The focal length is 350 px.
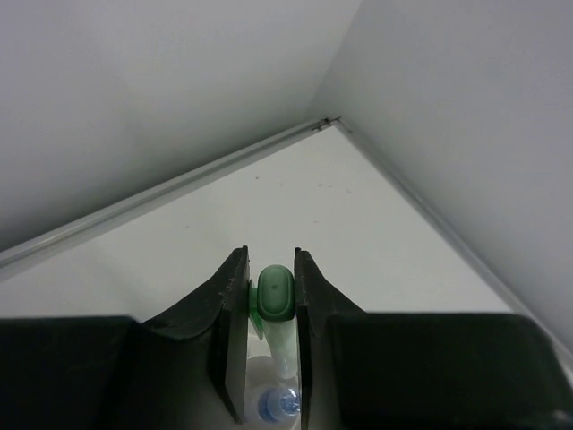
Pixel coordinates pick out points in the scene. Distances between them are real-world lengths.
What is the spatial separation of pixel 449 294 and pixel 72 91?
550mm

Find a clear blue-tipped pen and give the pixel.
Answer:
[278, 406]

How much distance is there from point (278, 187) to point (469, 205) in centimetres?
34.4

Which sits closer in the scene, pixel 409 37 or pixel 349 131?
pixel 409 37

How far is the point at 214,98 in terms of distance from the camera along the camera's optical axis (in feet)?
1.70

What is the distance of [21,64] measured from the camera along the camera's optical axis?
305 millimetres

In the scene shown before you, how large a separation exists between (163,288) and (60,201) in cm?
20.5

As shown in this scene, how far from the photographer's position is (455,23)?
19.84 inches

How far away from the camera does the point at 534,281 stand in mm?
588

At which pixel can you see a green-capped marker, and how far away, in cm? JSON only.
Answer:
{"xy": [276, 294], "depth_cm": 12.3}

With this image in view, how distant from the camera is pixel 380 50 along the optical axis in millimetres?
599

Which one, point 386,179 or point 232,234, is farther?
point 386,179

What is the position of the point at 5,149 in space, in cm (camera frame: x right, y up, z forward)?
(-28.9, 6.7, 35.3)

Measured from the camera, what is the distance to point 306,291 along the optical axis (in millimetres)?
98

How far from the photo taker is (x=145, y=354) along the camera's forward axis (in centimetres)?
4.4

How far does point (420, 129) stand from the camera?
61.2cm

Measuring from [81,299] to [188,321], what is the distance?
0.34 metres

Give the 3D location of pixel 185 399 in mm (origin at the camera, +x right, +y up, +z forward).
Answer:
(-18, -32, 60)

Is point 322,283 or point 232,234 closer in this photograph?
point 322,283
